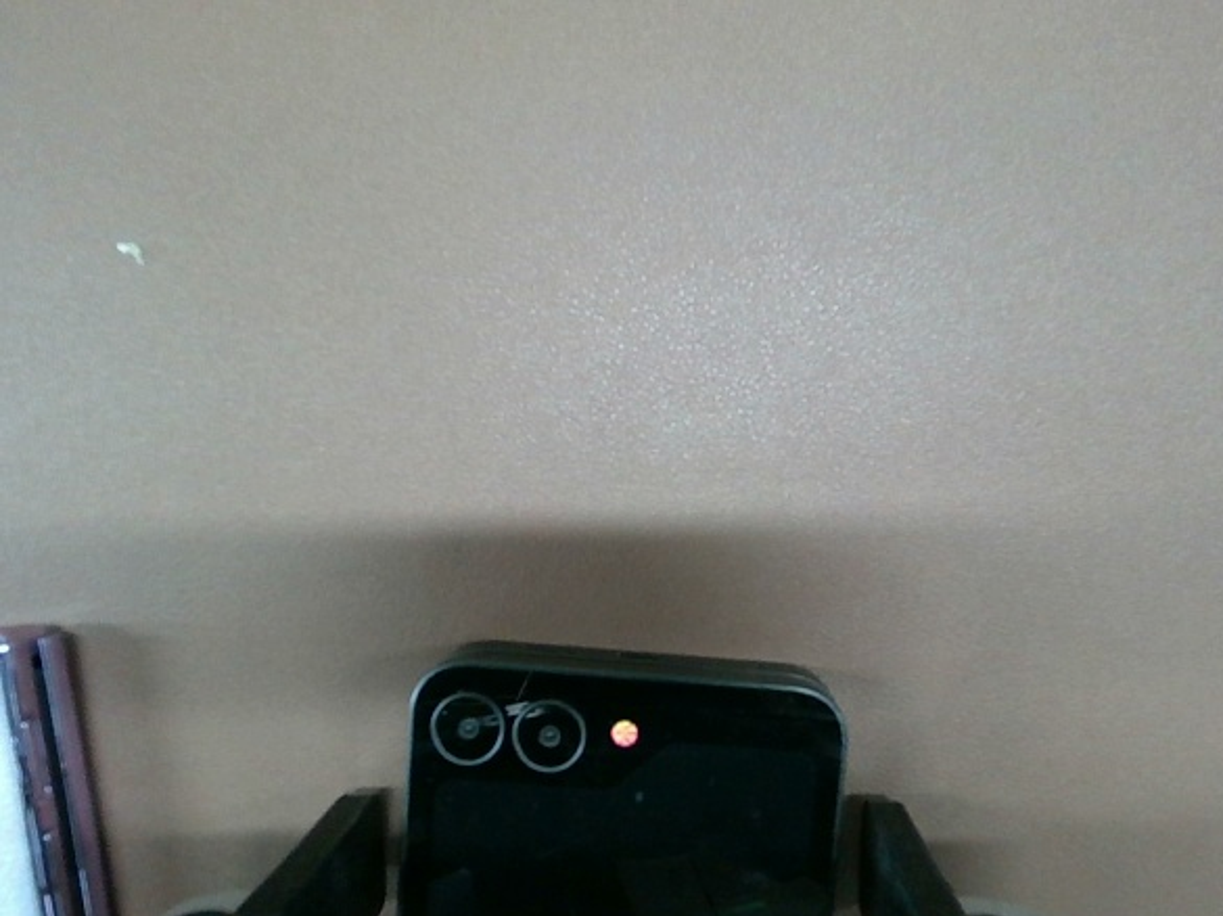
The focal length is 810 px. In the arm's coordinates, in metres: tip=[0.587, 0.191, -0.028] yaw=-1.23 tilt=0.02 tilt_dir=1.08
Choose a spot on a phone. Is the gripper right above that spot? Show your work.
Phone: pixel (619, 835)
Going straight down, the gripper lands at: (624, 817)
Offset right in the picture ≈ 0.002 m
Offset up in the picture ≈ 0.012 m (measured in the arm's xy plane; from this camera angle, the point appears below the landing spot)
Picture right, in the arm's axes = (cos(yaw), sin(yaw)) = (cos(-1.23), sin(-1.23)) = (0.334, -0.942)
Picture up, in the arm's axes = (-sin(yaw), cos(yaw)) = (0.942, 0.334)
Move = offset right · picture right + offset up · picture up = 0.002 · (0.334, -0.942) + 0.012 · (0.942, 0.334) = (0.012, 0.002) m
New position = tip + move = (0.587, 0.191) + (0.012, 0.002) = (0.599, 0.193) m
Length of the move = √(0.012² + 0.002²) = 0.012 m
Lined up (within 0.02 m)? 0.012 < 0.02, so yes
